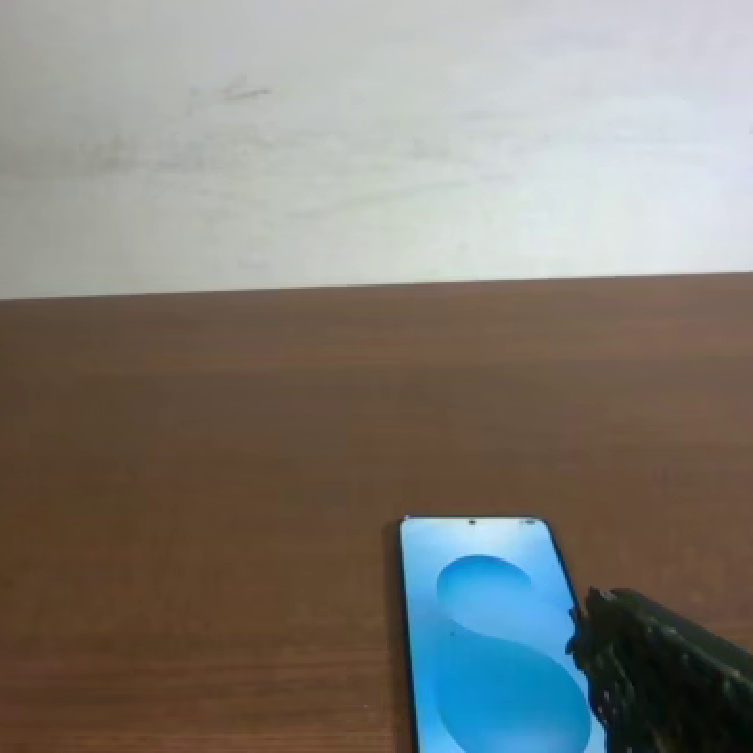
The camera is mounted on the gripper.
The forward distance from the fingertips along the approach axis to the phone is 12 centimetres.
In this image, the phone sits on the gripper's right.
